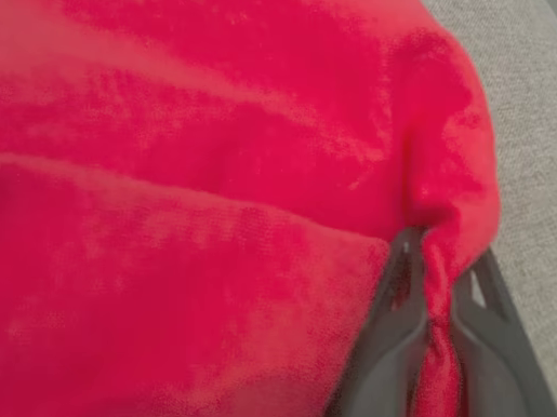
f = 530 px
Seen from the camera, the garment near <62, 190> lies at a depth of 0.103 meters.
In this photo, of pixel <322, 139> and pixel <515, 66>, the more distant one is pixel <515, 66>.
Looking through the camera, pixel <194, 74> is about 0.119 meters away.
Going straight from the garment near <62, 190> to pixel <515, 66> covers 0.114 meters.
